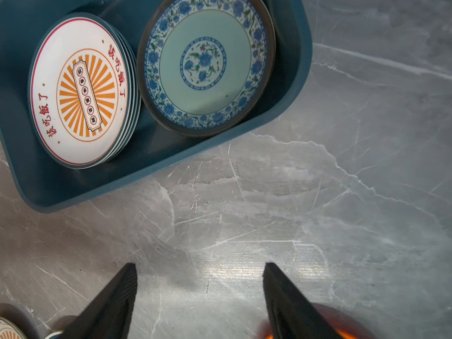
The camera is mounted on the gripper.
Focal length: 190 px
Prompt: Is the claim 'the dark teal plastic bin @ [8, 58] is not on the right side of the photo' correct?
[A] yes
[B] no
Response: [A] yes

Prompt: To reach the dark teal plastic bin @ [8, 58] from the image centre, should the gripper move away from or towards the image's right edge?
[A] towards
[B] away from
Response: [B] away from

